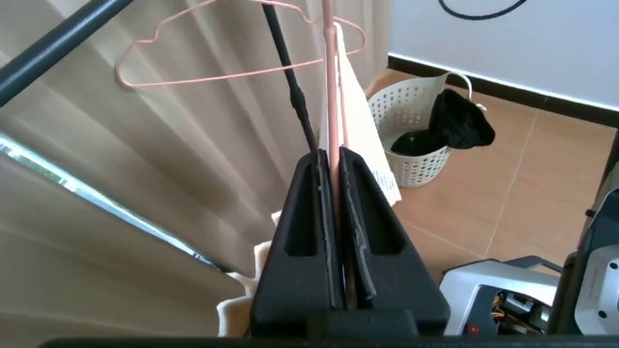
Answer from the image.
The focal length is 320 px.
- Find the depth of the spot at (98, 318). Give it in centimeters. Reply in plain English.
- The spot at (98, 318) lies at roughly 73 cm from the camera.
- How far away from the viewer does the spot at (523, 36) sit (centimeters)? Reply in plain English.
- Looking through the camera, the spot at (523, 36) is about 129 cm away.
- Need depth of the spot at (456, 249) from the camera. Give it in centimeters. Reply in plain English.
- The spot at (456, 249) appears at a camera distance of 128 cm.
